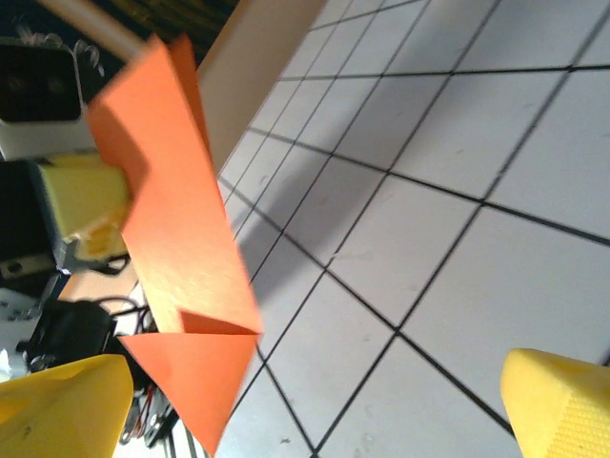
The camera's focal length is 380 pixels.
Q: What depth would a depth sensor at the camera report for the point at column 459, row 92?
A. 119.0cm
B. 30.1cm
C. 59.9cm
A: B.
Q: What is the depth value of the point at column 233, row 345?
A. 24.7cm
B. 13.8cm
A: B.
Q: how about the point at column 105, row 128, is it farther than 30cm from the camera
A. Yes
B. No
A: B.
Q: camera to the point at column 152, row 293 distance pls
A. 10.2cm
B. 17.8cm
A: B.
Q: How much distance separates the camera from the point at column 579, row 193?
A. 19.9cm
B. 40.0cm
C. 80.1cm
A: A.
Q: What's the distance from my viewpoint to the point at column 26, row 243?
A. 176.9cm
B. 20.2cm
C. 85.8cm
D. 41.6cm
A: B.
